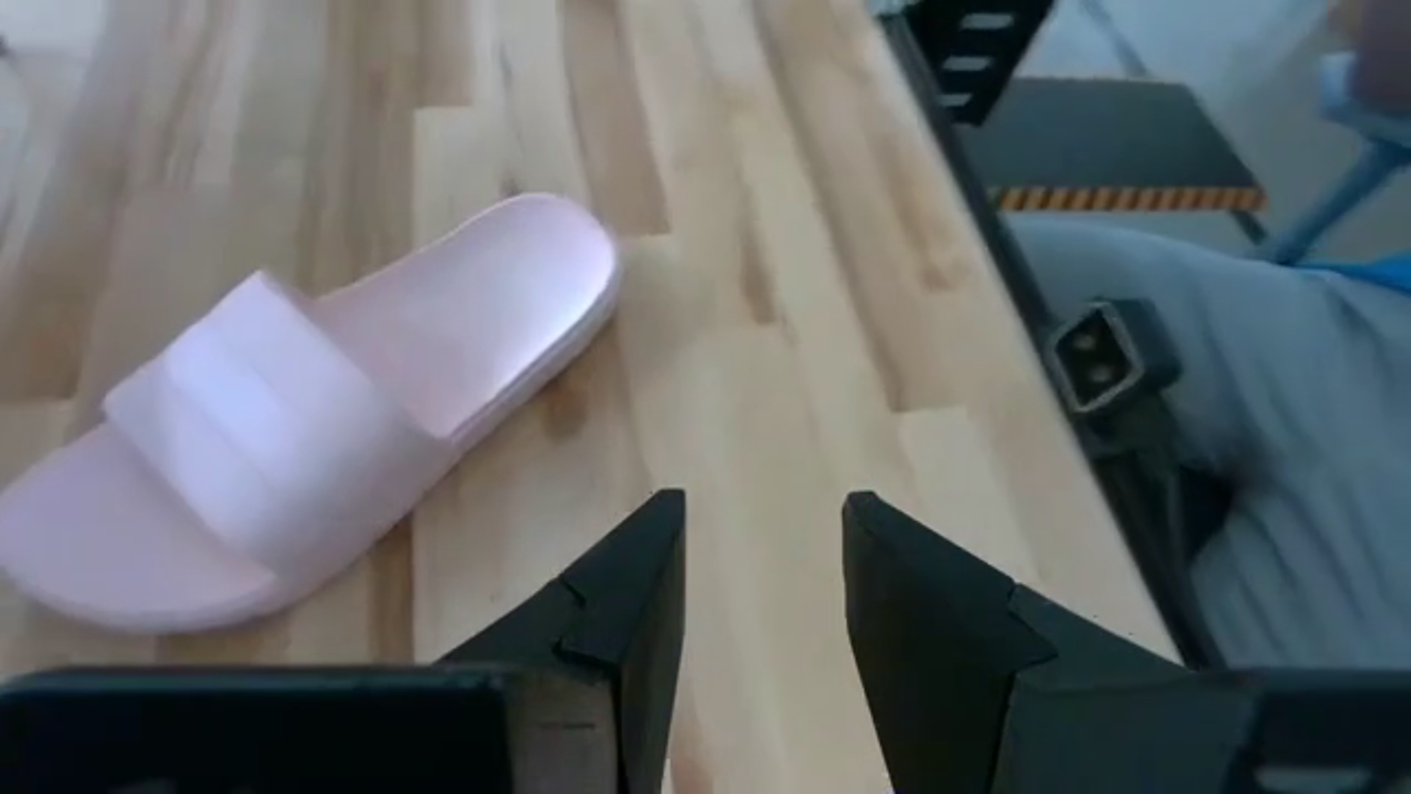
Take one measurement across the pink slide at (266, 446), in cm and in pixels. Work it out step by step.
True size ≈ 24.2 cm
Edge pixels: (67, 611), (566, 201)
Size in the image = sqrt((566 - 67)^2 + (611 - 201)^2) = 646 px
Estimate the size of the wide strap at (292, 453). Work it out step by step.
True size ≈ 9.8 cm
Edge pixels: (179, 338), (376, 538)
Size in the image = sqrt((376 - 179)^2 + (538 - 338)^2) = 281 px
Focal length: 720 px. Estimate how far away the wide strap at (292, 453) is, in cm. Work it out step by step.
Distance = focal length * true size / size in the image = 720 * 9.8 / 281 = 25.1 cm
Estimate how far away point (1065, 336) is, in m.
0.36
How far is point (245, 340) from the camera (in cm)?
25.0
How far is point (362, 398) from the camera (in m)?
0.25
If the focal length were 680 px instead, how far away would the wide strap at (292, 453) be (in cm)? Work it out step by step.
Distance = focal length * true size / size in the image = 680 * 9.8 / 281 = 23.7 cm
